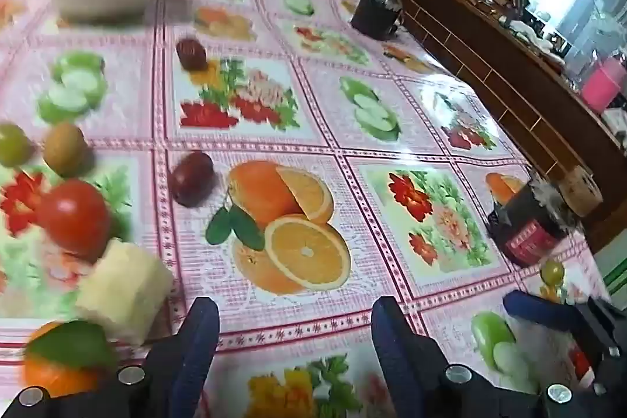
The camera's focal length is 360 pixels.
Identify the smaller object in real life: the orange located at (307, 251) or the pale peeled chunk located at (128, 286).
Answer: the pale peeled chunk
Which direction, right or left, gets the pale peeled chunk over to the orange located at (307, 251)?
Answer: right
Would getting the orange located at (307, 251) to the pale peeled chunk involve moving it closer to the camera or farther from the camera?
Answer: closer
